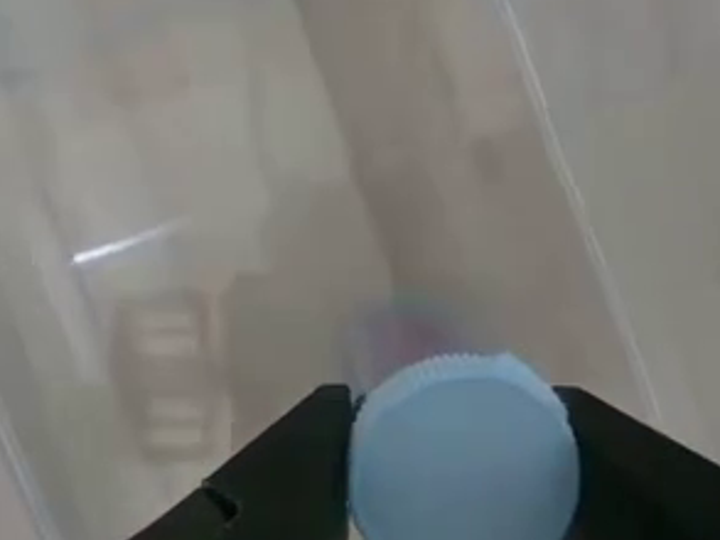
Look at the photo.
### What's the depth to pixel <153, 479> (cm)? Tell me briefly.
The depth is 15.4cm.

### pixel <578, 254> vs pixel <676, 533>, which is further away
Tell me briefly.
Pixel <578, 254> is the farther one.

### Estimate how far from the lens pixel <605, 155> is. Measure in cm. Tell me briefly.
Approximately 15.3cm.

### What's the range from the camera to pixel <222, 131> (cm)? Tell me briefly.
Somewhere near 15.2cm.

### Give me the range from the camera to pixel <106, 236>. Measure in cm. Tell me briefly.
Somewhere near 15.3cm.

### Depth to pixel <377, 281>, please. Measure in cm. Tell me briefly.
Maybe 15.3cm.

